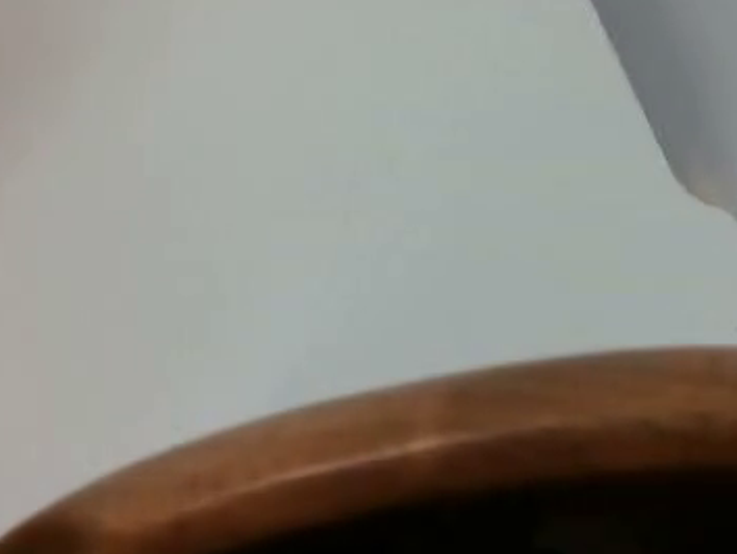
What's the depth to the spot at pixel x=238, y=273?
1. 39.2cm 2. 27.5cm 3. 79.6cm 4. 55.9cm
1
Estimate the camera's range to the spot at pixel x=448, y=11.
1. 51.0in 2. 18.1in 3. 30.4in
2
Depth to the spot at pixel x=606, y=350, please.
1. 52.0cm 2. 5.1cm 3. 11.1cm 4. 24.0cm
1
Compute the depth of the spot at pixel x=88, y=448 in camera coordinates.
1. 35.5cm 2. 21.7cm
1
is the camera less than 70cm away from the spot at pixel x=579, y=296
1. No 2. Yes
2
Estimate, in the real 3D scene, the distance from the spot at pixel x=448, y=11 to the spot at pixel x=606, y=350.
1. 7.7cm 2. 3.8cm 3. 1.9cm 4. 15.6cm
4
